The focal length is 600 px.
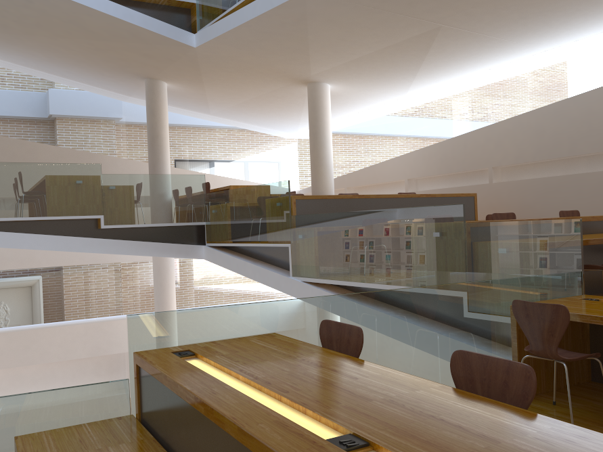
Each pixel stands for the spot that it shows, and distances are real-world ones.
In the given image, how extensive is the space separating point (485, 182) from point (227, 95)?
561cm

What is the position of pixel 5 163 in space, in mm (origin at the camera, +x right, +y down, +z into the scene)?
(-4091, -864, 8347)

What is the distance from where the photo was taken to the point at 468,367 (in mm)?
2168

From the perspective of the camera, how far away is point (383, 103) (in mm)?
12228

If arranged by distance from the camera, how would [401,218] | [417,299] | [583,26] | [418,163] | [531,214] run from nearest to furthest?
[417,299] < [401,218] < [583,26] < [531,214] < [418,163]

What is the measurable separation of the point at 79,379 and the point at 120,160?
4.97 meters

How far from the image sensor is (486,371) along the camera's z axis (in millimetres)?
2101

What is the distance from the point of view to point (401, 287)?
5.88 m

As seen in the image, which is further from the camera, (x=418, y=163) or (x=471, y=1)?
(x=418, y=163)

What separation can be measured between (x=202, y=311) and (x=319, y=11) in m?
5.54

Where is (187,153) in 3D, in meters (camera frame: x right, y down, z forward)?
(-2.75, -1.75, 14.46)

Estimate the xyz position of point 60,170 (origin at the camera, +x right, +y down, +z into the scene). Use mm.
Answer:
(-3464, -803, 8683)

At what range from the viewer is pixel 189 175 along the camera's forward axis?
9.60 meters

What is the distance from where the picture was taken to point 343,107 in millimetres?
12809

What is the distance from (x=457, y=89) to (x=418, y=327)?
308 inches

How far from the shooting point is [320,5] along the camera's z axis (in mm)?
7412

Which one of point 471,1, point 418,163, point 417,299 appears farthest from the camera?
point 418,163

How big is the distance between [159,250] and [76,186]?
154cm

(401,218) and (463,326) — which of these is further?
(401,218)

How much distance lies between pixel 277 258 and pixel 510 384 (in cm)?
641

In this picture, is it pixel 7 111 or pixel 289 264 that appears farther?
pixel 7 111

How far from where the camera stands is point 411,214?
5739 mm

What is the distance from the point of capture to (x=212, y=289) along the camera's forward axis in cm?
1469
